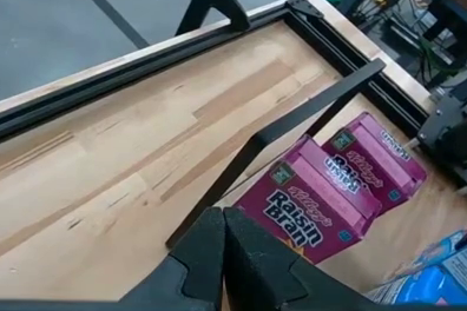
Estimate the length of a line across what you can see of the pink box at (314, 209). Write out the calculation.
True size ≈ 7.3 cm
Edge pixels: (270, 169), (352, 243)
Size in pixels = sqrt((352 - 270)^2 + (243 - 169)^2) = 110 px
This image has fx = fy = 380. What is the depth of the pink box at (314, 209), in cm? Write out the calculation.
Distance from the camera = focal length * true size / size in pixels = 380 * 7.3 / 110 = 25.2 cm
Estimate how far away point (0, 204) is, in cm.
34.0
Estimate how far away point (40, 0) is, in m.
1.819
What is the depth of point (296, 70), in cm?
63.0
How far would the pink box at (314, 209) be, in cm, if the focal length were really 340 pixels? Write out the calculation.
Distance from the camera = focal length * true size / size in pixels = 340 * 7.3 / 110 = 22.6 cm
